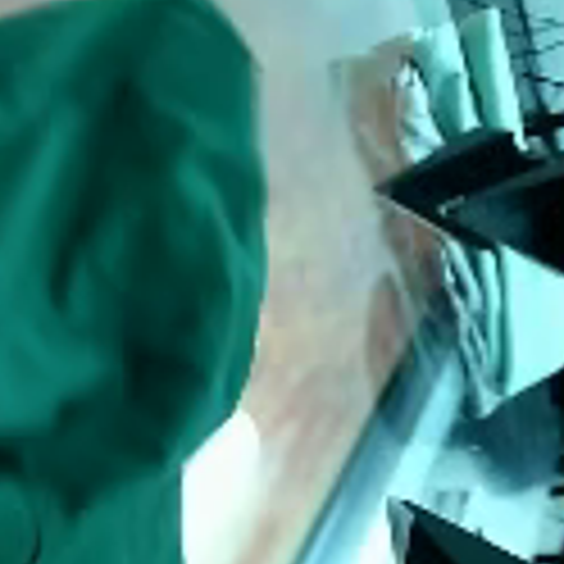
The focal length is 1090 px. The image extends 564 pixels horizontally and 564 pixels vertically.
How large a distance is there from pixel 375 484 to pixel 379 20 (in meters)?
0.38

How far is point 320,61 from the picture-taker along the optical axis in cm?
80.2

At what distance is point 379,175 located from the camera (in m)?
0.88

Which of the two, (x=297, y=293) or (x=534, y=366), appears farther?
(x=534, y=366)

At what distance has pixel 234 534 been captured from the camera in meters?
0.61

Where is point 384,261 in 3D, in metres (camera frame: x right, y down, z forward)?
(0.079, -0.015, 0.869)

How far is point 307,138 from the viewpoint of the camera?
76.7 centimetres

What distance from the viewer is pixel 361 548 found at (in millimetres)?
756

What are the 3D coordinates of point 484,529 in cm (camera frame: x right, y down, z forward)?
(18.1, 22.3, 98.8)

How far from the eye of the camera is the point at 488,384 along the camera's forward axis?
1.01m

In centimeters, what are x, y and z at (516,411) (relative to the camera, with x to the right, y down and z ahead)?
(23.8, 13.3, 113.8)

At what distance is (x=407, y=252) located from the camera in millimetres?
915

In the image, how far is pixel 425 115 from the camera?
0.94 metres

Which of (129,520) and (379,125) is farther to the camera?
(379,125)

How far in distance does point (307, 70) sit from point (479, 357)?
351mm

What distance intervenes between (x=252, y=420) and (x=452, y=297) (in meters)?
0.39

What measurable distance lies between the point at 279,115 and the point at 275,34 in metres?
0.06

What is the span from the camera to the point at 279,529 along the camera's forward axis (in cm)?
65.3

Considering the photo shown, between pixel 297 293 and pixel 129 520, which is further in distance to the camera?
pixel 297 293

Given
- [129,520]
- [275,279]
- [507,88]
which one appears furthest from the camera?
[507,88]

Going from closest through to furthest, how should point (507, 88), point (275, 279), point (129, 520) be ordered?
point (129, 520)
point (275, 279)
point (507, 88)

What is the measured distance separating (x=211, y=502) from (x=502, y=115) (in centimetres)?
52.7

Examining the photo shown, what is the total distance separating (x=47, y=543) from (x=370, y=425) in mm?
400
